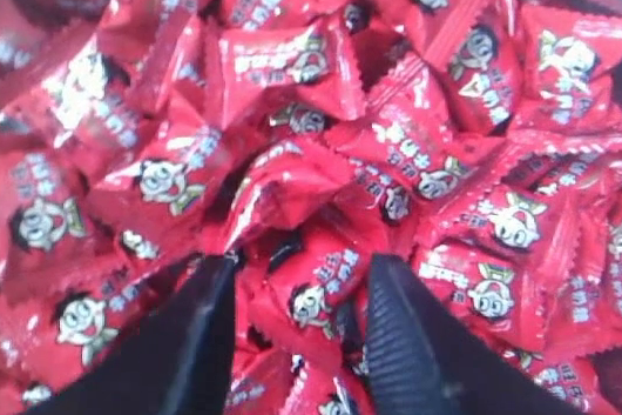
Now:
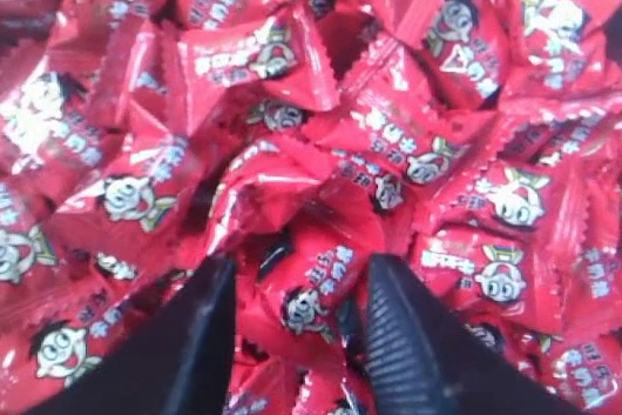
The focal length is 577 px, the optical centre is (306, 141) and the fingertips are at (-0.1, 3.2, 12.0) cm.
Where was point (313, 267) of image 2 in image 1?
[322, 266]
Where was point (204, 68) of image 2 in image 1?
[244, 67]
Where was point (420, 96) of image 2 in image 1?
[438, 116]
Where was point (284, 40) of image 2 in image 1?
[320, 49]
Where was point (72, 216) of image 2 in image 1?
[108, 193]
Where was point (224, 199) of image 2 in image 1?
[249, 192]
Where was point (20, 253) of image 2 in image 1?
[54, 223]
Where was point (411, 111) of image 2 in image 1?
[428, 129]
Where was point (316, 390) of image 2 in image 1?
[311, 383]
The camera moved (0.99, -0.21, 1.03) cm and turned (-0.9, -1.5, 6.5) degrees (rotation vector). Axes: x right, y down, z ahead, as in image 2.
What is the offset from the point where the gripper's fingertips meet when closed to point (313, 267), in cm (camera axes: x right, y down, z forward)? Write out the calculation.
Match in image 1: (322, 266)
Lens distortion: small
With the camera's turn undone = (322, 266) rotated by (0.9, 1.5, -6.5) degrees = (351, 253)
Shift in x = 351 - 313 = 38 px
Pixels from centre = 351 - 306 = 45 px
Depth = (focal length * move right - pixels from centre * move ahead) / shift = (577 * 0.99 - 45 * 1.03) / 38 = (571.23 - 46.35) / 38 = 524.88 / 38 = 13.8 cm
Right of the camera = (x - centre x) * depth / focal length = (313 - 306) * 13.8 / 577 = 0.2 cm
Down from the camera = (y - centre y) * depth / focal length = (267 - 141) * 13.8 / 577 = 3.0 cm
From the fingertips = (right, down, depth) - fingertips = (0.2, 3.0, 13.8) - (-0.1, 3.2, 12.0) = (0.3, -0.2, 1.8) cm
Between the fingers? no
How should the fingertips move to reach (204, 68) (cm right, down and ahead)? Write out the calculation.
Match in image 1: (244, 67)
Lens distortion: small
With the camera's turn undone = (244, 67) rotated by (0.9, 1.5, -6.5) degrees = (251, 65)
Shift in x = 251 - 204 = 47 px
Pixels from centre = 251 - 306 = -55 px
Depth = (focal length * move right - pixels from centre * move ahead) / shift = (577 * 0.99 - (-55) * 1.03) / 47 = (571.23 - (-56.65)) / 47 = 627.88 / 47 = 13.4 cm
Right of the camera = (x - centre x) * depth / focal length = (204 - 306) * 13.4 / 577 = -2.4 cm
Down from the camera = (y - centre y) * depth / focal length = (68 - 141) * 13.4 / 577 = -1.7 cm
From the fingertips = (right, down, depth) - fingertips = (-2.4, -1.7, 13.4) - (-0.1, 3.2, 12.0) = (-2.3, -4.9, 1.4) cm
Between the fingers? no
